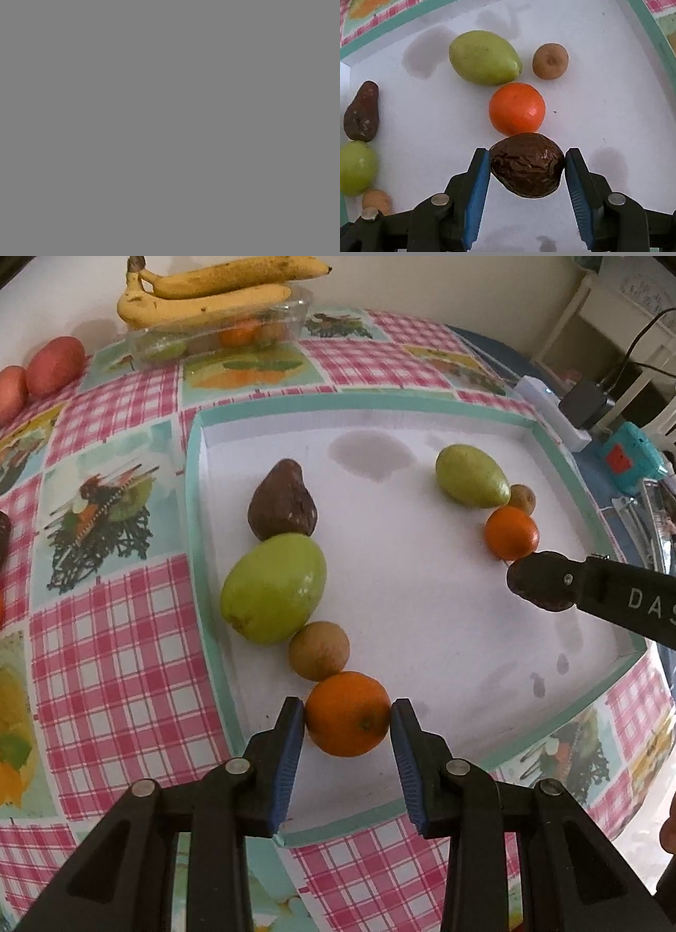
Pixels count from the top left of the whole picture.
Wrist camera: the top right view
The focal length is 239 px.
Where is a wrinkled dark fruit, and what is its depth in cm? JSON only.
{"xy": [526, 165], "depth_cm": 10.6}
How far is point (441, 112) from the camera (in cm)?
18.1
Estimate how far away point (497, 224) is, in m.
0.149
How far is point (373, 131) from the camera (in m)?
0.171
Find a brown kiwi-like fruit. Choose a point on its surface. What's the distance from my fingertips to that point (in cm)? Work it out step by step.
Where the fingertips would meet: pixel (527, 159), depth ≈ 12.9 cm
Brown kiwi-like fruit: pixel (550, 60), depth ≈ 15.7 cm
Forward = object depth − fingertip depth = 15.7 − 12.9 = 2.8 cm
Right of the fingertips ≈ 1.6 cm
Down from the fingertips ≈ -5.9 cm
Distance = √(forward² + right² + down²) = √(2.8² + 1.6² + (-5.9)²) = 6.7 cm
